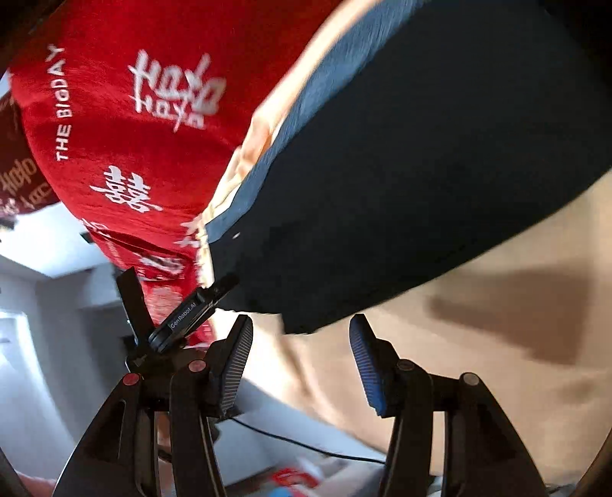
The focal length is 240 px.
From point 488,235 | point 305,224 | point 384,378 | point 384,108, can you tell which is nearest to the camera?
point 384,378

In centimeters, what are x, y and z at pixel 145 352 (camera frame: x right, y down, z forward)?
(-17.4, 10.5, 20.8)

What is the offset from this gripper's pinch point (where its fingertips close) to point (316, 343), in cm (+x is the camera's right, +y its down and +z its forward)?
(1.7, 5.8, 12.3)

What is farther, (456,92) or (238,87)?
(238,87)

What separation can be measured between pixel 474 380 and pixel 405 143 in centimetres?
13.5

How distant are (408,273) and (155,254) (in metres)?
1.20

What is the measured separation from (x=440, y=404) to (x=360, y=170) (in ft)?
0.51

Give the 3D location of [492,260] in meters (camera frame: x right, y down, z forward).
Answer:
(0.103, 0.001, 0.096)

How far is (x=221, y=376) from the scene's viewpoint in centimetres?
7.5

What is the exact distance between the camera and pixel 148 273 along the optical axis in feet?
4.67

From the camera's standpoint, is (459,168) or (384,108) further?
(384,108)

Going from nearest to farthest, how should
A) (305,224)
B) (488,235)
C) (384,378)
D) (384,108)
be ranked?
(384,378)
(488,235)
(384,108)
(305,224)

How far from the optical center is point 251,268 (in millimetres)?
365

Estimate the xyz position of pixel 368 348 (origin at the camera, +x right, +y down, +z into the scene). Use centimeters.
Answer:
(2.9, 3.8, 9.3)

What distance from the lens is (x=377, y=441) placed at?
0.19 meters

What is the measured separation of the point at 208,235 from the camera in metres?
0.51

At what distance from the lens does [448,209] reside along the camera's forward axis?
0.373 ft

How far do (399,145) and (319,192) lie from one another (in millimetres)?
91

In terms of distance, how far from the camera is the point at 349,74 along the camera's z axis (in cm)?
14.4

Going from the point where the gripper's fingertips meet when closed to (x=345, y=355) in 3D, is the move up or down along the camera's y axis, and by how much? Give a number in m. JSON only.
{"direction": "down", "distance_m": 0.058}

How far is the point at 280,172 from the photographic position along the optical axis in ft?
0.86

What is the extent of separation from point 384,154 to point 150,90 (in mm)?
325

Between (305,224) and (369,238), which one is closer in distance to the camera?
(369,238)

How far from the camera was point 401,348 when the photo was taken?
15.6 cm

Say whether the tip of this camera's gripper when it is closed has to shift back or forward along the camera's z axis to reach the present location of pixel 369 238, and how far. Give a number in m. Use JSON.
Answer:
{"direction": "forward", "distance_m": 0.038}

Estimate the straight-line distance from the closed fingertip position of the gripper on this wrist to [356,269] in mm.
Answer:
75

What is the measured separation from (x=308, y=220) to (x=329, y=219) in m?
0.03
